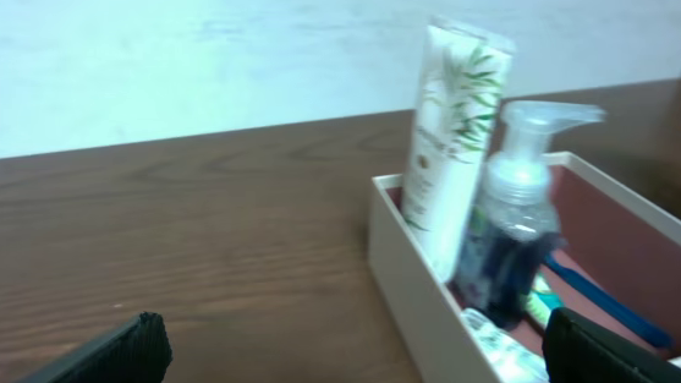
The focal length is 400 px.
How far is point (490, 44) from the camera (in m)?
0.208
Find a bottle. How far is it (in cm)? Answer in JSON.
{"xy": [512, 234], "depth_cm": 25.4}
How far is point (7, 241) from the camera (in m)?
0.378
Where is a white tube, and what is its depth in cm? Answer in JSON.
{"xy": [467, 63], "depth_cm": 21.8}
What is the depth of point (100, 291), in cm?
32.9
